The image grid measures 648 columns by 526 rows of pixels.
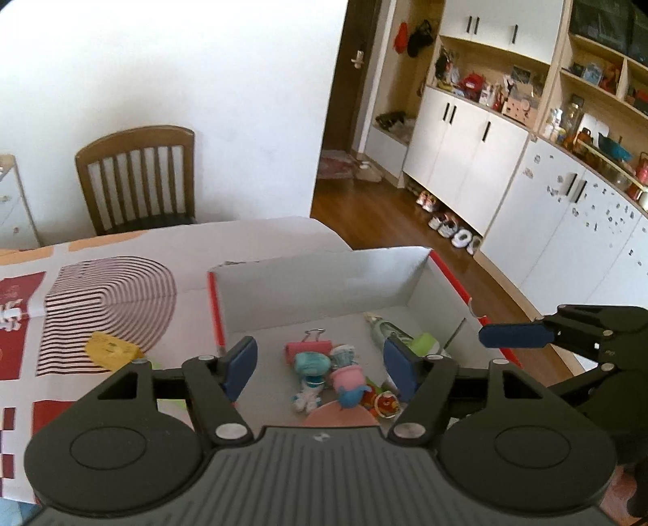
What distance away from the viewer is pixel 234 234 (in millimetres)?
507

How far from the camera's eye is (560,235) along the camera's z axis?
1.291m

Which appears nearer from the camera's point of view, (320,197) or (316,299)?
(316,299)

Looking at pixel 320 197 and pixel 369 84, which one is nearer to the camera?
pixel 320 197

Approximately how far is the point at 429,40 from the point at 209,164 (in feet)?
7.931

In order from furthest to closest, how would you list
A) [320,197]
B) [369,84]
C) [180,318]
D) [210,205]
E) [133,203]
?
[369,84] → [320,197] → [210,205] → [133,203] → [180,318]

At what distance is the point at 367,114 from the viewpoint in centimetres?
265.2

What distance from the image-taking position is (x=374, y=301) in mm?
413

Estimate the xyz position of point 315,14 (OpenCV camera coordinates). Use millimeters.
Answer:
(-19, -922, 806)

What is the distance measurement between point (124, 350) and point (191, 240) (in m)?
0.242

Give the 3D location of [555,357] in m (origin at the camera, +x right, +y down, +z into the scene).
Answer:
(1.401, 0.524, 1.353)

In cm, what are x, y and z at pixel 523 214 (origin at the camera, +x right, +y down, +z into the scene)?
(121.4, -33.3, 149.8)

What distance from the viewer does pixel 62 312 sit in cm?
30.9

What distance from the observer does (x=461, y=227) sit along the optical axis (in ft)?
6.643

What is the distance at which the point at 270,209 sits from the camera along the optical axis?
1328 millimetres

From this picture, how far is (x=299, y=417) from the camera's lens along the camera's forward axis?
29.2 cm

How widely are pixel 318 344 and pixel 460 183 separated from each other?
1.995m

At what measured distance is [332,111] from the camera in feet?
8.664

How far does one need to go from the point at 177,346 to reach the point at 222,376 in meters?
0.274

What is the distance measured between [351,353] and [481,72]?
98.04 inches

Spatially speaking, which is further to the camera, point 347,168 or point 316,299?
point 347,168

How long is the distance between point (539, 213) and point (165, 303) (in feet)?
6.009

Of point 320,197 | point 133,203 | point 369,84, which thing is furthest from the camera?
point 369,84
